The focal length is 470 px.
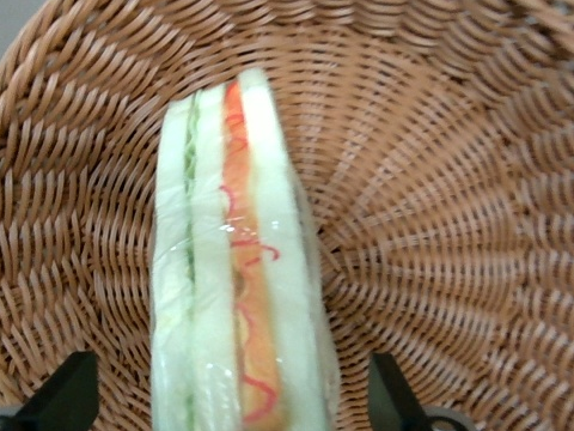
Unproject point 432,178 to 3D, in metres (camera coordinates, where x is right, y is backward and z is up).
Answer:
(0.068, -0.219, 0.017)

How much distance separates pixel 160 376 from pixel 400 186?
0.140 meters

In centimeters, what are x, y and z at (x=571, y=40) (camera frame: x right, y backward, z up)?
(10.0, -16.5, 6.2)

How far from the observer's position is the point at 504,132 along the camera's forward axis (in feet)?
0.703

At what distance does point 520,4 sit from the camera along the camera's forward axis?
0.165 m

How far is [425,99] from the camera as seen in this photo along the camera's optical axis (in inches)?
8.41

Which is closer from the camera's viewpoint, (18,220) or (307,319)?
(307,319)

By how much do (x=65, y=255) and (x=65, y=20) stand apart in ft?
0.373

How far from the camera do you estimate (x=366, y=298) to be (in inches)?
9.25

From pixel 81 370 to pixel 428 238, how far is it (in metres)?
0.161

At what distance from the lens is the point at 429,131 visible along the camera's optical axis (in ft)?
0.704

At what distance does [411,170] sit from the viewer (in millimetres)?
219

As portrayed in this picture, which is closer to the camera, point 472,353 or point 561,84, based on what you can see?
point 561,84

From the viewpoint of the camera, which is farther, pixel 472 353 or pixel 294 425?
pixel 472 353

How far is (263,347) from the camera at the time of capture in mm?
130

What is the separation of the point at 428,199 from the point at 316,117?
0.215 ft

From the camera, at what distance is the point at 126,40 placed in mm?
193
